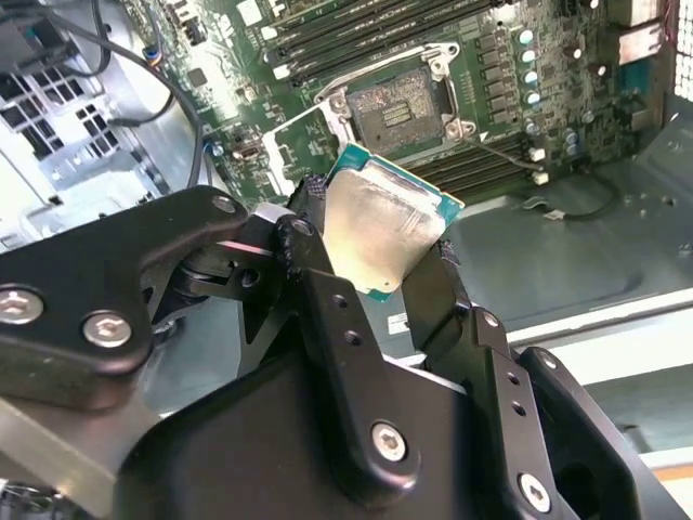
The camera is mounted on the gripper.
Operator: Between the point at (108,132) and the point at (288,251), which is further from where the shot was taken?
[a] the point at (108,132)
[b] the point at (288,251)
Robot: a
Operator: Quick one: depth of the point at (567,47)?
[a] 278 mm
[b] 144 mm
[c] 535 mm
Robot: a
Operator: How much is the distance from the point at (81,202) to the point at (221,321)?
[a] 137 mm
[b] 84 mm
Robot: a
Operator: How far from the camera would you say the point at (638,17) is?
[a] 569 mm
[b] 244 mm
[c] 373 mm
Robot: b
